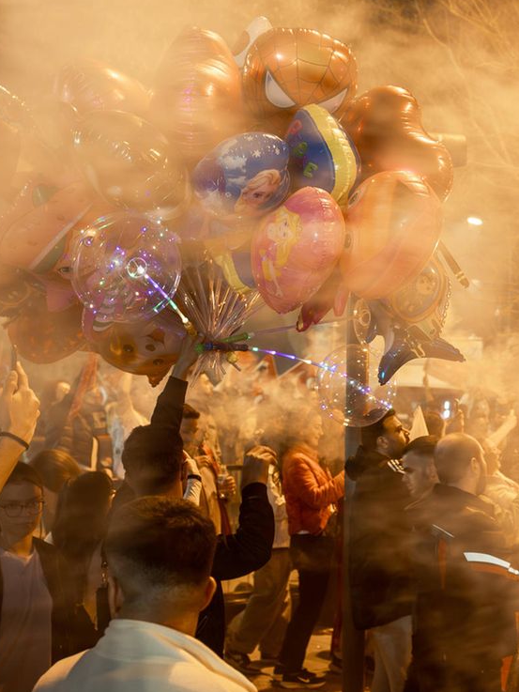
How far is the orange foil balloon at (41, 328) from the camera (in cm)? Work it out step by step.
Endpoints: (6, 332), (83, 332)
True span ≈ 27.1 cm
Apparent span = 83 − 6 = 77 px
Focal length ≈ 990 px
Distance = focal length × true span ÷ apparent span = 990 × 27.1 ÷ 77 = 348.4 cm
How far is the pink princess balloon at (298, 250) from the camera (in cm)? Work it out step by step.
Endpoints: (299, 189), (298, 308)
True span ≈ 35.9 cm
Apparent span = √((299 − 298)² + (308 − 189)²) = 119 px
Distance = focal length × true span ÷ apparent span = 990 × 35.9 ÷ 119 = 298.7 cm
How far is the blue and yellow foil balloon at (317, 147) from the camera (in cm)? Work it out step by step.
Endpoints: (303, 106), (344, 201)
True span ≈ 31.9 cm
Apparent span = √((344 − 303)² + (201 − 106)²) = 103 px
Distance = focal length × true span ÷ apparent span = 990 × 31.9 ÷ 103 = 306.6 cm
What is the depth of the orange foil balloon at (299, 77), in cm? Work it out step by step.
Endpoints: (242, 72), (357, 72)
True span ≈ 36.3 cm
Apparent span = 357 − 242 = 115 px
Distance = focal length × true span ÷ apparent span = 990 × 36.3 ÷ 115 = 312.5 cm
